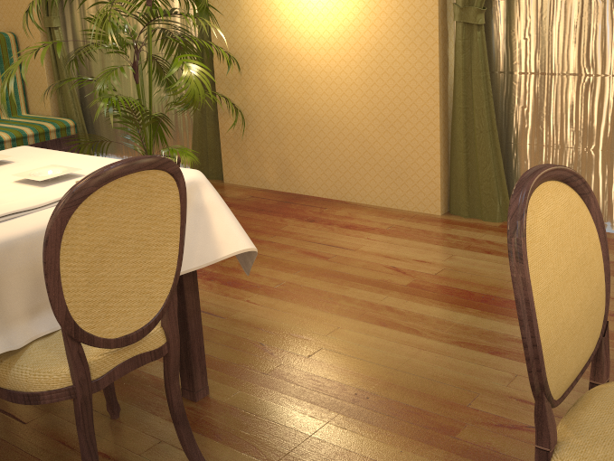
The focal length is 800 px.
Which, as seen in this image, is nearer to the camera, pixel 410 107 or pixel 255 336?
pixel 255 336

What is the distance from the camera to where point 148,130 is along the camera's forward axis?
4.83 metres

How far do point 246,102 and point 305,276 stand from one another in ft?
5.87

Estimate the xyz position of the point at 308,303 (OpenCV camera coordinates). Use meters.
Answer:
(0.01, 0.31, 3.39)

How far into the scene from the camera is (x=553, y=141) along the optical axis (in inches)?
162

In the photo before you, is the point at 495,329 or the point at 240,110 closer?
the point at 495,329

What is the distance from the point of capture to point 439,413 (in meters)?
2.52

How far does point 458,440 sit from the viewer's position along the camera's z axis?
2.37 meters

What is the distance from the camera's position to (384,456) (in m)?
2.32

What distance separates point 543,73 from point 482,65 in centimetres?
30

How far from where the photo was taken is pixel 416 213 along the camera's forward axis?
4508 millimetres

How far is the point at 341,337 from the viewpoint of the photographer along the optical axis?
3.06m

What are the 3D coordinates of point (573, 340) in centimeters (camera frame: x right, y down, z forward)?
(51, 21, 156)

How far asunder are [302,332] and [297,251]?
0.93 meters

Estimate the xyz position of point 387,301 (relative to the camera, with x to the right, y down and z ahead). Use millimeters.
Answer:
(335, 295, 3363)

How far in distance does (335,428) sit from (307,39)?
2797 millimetres

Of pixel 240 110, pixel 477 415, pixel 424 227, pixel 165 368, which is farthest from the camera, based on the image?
pixel 240 110

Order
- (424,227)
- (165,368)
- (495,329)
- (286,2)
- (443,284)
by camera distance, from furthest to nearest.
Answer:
(286,2), (424,227), (443,284), (495,329), (165,368)

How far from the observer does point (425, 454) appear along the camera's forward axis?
7.60ft

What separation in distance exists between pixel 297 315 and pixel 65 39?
407 cm

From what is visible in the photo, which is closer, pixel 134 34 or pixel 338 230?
pixel 338 230

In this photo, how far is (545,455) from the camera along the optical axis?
1.52 meters

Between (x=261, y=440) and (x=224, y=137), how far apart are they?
316 centimetres
